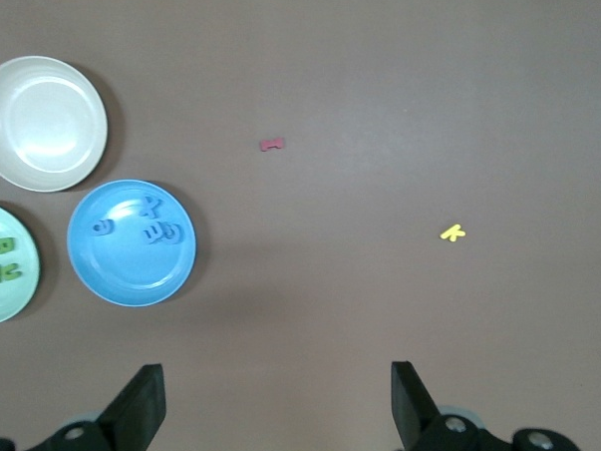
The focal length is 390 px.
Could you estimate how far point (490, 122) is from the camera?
1.922ft

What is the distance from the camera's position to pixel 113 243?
2.004ft

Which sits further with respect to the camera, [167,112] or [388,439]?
[388,439]

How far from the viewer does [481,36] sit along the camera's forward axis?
57.3cm

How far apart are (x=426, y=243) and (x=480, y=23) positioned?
0.341 metres

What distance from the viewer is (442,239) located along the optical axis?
1.989 ft

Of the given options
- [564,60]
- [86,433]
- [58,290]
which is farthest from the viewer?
[58,290]

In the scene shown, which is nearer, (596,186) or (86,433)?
(86,433)

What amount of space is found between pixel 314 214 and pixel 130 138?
310mm

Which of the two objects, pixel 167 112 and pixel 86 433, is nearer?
pixel 86 433

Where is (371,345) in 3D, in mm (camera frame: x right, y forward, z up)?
(115, 627, -196)

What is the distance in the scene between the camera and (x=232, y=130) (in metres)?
0.595

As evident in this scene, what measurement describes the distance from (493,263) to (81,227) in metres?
0.652

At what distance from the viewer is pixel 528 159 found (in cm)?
59.0

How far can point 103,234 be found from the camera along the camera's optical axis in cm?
60.8

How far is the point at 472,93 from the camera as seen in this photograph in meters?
0.582

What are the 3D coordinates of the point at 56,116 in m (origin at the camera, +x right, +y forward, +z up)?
(-0.376, 0.593, 0.168)

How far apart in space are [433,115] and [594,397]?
1.770 ft

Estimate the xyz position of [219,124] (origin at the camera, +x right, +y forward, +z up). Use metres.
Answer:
(-0.124, 0.595, 0.156)

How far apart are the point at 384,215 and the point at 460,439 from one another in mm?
520

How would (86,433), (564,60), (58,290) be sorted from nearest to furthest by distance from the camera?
(86,433)
(564,60)
(58,290)

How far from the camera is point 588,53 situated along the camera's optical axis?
57.2 centimetres

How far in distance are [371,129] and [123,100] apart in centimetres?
38.4
